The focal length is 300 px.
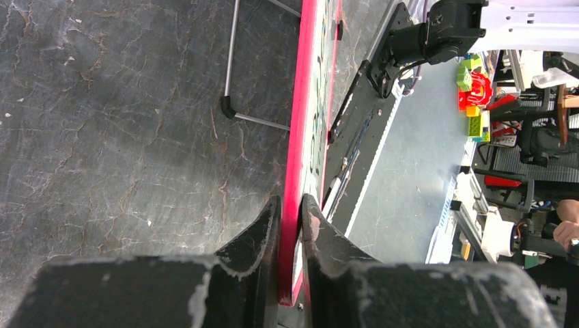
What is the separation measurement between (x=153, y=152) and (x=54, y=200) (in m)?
0.084

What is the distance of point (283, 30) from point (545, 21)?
37.1cm

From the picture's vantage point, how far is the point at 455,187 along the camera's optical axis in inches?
32.10

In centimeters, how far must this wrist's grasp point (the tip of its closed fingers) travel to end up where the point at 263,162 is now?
22.1

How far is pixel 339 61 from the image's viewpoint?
1.507 feet

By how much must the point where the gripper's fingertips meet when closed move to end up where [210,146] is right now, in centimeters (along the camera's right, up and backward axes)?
(-8.8, 3.8, -16.9)

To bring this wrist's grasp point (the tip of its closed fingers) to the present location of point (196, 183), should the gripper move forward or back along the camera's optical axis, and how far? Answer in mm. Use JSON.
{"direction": "forward", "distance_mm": 159}

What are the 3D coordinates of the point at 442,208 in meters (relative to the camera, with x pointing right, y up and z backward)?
(0.383, -0.113, -0.759)

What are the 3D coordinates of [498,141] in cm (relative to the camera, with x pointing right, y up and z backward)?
(277.1, 32.4, -397.6)

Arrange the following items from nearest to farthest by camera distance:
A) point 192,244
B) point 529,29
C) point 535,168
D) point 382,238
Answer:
point 192,244
point 529,29
point 382,238
point 535,168

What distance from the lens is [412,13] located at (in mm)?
613

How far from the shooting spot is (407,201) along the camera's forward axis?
0.628m

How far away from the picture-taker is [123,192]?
0.863 ft

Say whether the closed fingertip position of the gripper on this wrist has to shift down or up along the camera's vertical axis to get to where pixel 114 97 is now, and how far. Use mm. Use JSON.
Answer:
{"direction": "up", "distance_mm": 77}

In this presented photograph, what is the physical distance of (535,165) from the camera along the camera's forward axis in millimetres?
3682

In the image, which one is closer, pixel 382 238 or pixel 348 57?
pixel 348 57

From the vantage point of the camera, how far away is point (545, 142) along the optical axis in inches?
133.21

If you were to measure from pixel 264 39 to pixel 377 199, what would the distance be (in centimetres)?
34.6

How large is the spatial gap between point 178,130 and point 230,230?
126 mm

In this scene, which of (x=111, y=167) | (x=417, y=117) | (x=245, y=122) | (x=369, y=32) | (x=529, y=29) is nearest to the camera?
(x=111, y=167)

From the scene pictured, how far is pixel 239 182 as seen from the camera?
34.4 cm

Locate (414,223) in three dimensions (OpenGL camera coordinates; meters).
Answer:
(0.266, -0.130, -0.652)

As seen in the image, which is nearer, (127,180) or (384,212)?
(127,180)

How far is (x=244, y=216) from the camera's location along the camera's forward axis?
0.350 metres

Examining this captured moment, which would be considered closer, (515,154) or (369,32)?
(369,32)

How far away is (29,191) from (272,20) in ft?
0.990
